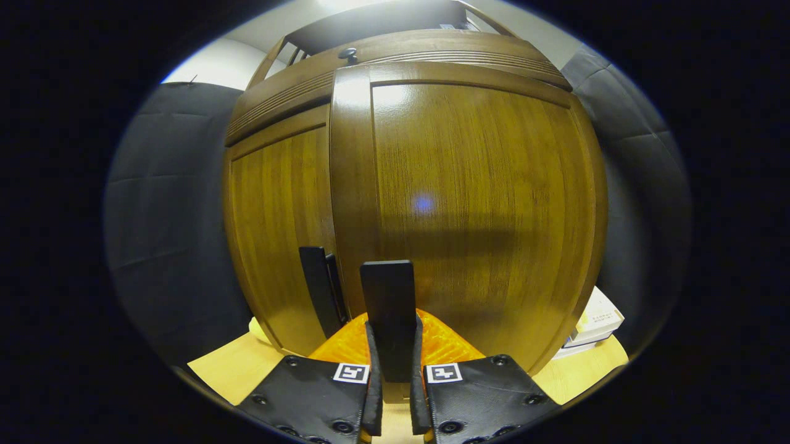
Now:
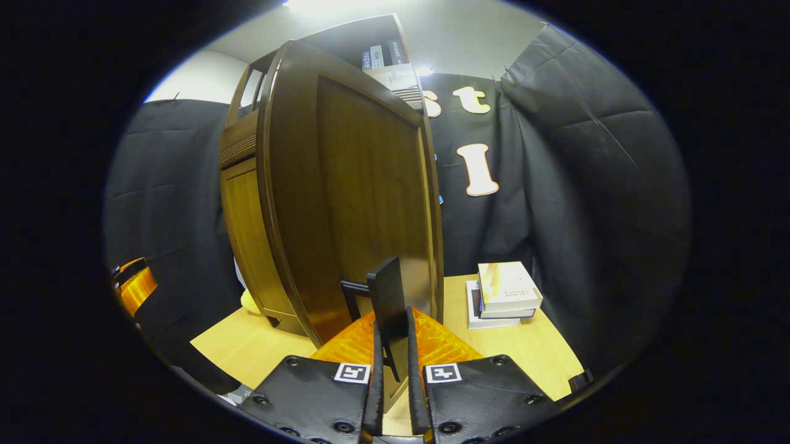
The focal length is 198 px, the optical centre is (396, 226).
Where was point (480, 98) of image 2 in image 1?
hidden
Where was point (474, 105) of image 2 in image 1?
hidden
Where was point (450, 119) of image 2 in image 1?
hidden
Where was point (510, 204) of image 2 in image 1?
hidden
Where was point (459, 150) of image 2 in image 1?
hidden
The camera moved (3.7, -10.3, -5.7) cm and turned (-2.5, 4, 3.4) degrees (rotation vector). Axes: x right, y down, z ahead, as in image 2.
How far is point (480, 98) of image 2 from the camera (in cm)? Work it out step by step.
In image 1: hidden, so can't triangulate
Depth ≈ 95.8 cm
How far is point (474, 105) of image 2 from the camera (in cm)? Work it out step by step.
In image 1: hidden, so can't triangulate
Depth ≈ 97.6 cm
